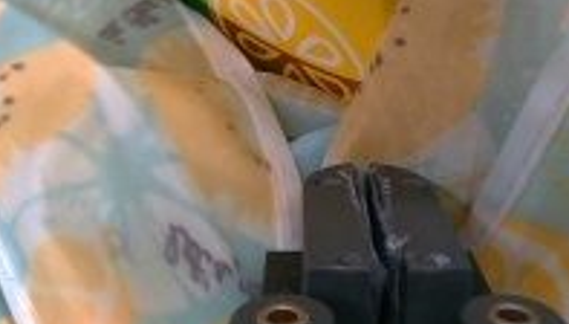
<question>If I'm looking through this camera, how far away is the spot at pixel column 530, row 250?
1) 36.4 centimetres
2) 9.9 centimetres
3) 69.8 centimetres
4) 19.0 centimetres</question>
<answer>2)</answer>
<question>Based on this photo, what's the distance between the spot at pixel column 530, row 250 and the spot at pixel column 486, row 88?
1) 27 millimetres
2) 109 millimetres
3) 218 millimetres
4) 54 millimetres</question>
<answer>1)</answer>
